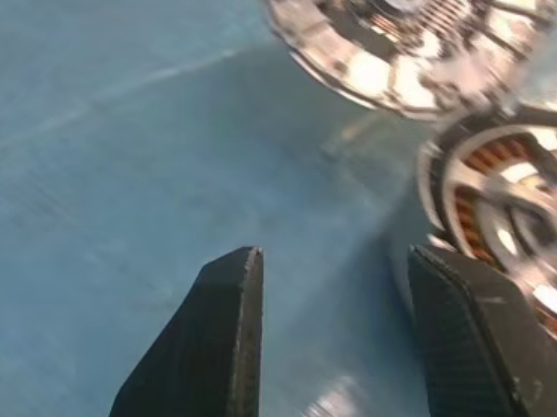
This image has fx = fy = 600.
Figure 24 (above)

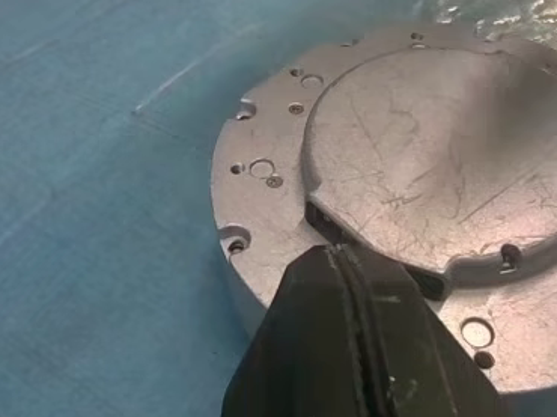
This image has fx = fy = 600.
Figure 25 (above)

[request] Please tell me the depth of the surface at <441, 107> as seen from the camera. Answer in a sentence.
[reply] Seen from the camera, the surface at <441, 107> lies at a depth of 5.0 inches.
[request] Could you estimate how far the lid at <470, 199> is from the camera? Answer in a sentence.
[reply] The camera sees the lid at <470, 199> at a depth of 4.4 inches.
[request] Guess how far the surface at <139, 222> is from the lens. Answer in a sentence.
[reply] The z-distance from the camera to the surface at <139, 222> is 6.3 inches.
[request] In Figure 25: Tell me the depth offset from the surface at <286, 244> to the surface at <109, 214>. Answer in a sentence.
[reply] Relative to the surface at <286, 244>, the surface at <109, 214> is further back by 1.9 inches.
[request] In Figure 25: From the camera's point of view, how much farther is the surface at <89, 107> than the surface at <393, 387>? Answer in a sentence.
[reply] The front-to-back separation from the surface at <393, 387> back to the surface at <89, 107> is 5.1 inches.
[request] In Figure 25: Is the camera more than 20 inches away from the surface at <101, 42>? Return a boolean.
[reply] false
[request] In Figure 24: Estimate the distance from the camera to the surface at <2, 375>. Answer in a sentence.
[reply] The range from the camera to the surface at <2, 375> is 4.8 inches.
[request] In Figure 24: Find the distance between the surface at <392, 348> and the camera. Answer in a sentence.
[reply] Seen from the camera, the surface at <392, 348> lies at a depth of 5.7 inches.
